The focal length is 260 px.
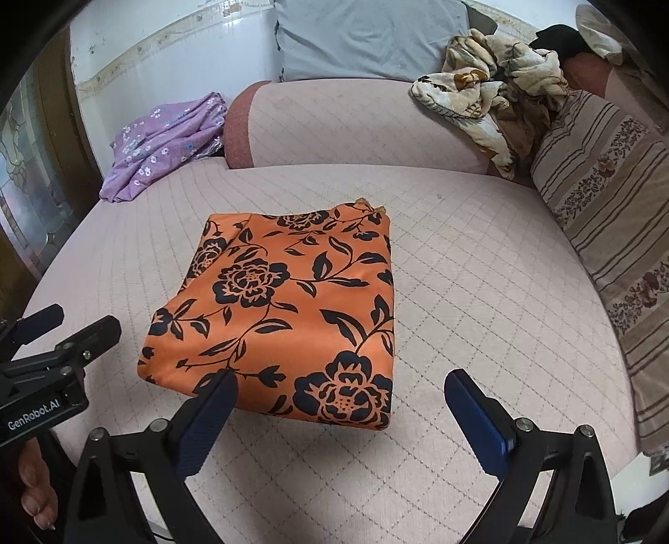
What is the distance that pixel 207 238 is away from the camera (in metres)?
0.297

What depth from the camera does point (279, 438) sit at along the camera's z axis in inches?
8.10

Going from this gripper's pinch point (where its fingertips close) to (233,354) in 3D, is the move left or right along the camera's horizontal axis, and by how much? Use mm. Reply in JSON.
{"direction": "left", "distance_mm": 92}

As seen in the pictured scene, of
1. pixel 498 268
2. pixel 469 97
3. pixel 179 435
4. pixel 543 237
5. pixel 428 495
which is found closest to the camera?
pixel 179 435

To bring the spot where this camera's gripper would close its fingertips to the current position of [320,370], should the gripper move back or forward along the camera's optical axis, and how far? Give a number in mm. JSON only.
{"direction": "forward", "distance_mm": 76}

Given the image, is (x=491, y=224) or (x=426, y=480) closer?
(x=426, y=480)

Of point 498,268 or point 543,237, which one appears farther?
point 543,237

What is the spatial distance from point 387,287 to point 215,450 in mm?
238

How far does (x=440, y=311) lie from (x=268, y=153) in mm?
560

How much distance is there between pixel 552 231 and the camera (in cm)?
40.2

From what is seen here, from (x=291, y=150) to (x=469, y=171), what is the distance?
0.465 metres

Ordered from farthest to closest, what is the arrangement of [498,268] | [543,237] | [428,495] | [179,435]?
1. [543,237]
2. [498,268]
3. [428,495]
4. [179,435]

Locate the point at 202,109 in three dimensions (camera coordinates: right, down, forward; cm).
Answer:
(-44.6, -60.4, 59.6)

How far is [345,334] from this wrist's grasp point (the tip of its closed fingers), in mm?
92

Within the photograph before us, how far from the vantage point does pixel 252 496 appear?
16.8 centimetres

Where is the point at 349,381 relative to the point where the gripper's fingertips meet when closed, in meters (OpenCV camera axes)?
(0.008, 0.034, 0.072)

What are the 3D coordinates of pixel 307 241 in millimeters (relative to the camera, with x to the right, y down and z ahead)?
(-36, -62, 303)

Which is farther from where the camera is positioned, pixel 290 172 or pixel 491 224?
pixel 290 172

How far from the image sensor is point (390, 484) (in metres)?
0.177

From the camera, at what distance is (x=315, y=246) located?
29.6cm

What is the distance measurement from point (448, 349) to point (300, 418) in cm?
17.1

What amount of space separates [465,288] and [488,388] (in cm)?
14.0

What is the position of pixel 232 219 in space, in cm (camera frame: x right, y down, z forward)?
(-14.3, -10.0, 31.9)

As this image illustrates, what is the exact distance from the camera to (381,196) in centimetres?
46.0

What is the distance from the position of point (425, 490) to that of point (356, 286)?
0.210 meters

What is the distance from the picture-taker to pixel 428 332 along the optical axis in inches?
10.85

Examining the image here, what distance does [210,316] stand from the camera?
22.6 cm
